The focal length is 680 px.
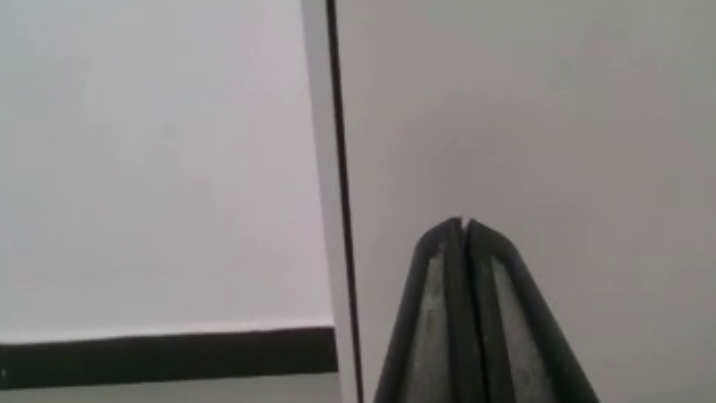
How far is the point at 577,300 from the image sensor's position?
0.363 m

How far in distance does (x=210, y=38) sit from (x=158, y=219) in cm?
19.7

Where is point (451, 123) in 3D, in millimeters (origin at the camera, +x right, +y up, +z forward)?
(40, 33, 293)

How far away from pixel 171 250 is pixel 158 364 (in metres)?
0.161

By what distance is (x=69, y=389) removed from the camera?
80.4 centimetres

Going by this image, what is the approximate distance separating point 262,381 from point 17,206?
0.318m

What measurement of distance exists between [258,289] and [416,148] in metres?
0.475

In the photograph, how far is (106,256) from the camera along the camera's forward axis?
71.1cm

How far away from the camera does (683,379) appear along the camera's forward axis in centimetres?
41.2

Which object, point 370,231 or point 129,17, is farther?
point 129,17

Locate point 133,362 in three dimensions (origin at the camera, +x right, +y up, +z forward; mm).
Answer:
(-254, -184, 783)

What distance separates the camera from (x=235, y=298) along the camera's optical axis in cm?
74.6

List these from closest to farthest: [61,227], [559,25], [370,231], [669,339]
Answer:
[559,25], [370,231], [669,339], [61,227]

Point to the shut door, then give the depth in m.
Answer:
(577,100), 0.291 m

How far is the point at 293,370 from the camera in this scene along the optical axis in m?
0.793

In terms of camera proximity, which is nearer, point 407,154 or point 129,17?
point 407,154

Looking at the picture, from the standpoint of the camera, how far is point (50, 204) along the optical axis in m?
0.674

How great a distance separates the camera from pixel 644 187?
0.320 meters
